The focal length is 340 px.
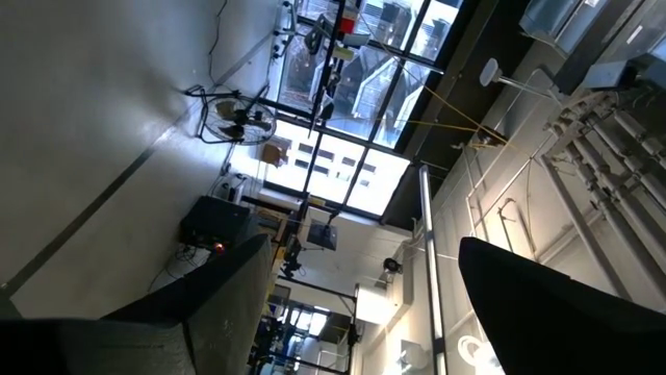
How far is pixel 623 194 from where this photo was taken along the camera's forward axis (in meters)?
2.133

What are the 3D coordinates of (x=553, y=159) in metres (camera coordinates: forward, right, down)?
(2.910, 1.890, -0.269)

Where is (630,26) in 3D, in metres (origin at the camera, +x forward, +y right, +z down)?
(2.188, 1.926, -1.075)

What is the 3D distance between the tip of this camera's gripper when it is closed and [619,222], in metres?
2.638

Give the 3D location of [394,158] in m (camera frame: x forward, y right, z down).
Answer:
(4.680, 0.817, -0.442)

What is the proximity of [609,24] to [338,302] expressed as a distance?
4.433 m

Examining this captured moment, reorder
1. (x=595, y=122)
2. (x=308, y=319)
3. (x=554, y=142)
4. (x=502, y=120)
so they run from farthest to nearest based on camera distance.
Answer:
1. (x=308, y=319)
2. (x=502, y=120)
3. (x=554, y=142)
4. (x=595, y=122)

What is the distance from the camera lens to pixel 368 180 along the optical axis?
489.4 centimetres

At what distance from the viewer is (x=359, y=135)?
449.9 cm

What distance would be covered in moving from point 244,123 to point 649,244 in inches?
110.52

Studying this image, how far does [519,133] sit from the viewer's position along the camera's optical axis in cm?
354.6

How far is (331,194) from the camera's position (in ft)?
16.597

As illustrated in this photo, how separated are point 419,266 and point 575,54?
338.3 cm

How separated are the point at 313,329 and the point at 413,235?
2.058 meters

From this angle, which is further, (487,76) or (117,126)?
(487,76)

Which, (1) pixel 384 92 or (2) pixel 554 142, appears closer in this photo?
(2) pixel 554 142

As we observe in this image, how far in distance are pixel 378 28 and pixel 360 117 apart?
3.479 ft

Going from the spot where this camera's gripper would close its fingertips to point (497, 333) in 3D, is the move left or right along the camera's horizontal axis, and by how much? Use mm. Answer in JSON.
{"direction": "right", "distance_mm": 32}

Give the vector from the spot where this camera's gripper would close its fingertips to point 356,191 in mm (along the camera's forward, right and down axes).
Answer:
(4906, 293, -14)

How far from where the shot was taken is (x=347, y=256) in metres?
5.577

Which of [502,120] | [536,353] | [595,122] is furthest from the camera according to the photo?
[502,120]

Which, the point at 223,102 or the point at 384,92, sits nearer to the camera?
the point at 223,102

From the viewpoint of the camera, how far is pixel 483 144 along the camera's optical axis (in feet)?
13.359

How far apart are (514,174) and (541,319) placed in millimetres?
3824

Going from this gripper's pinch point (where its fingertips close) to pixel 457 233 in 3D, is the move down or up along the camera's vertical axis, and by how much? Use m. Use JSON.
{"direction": "down", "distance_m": 0.513}

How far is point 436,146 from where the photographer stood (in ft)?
14.938

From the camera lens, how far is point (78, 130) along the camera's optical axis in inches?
44.89
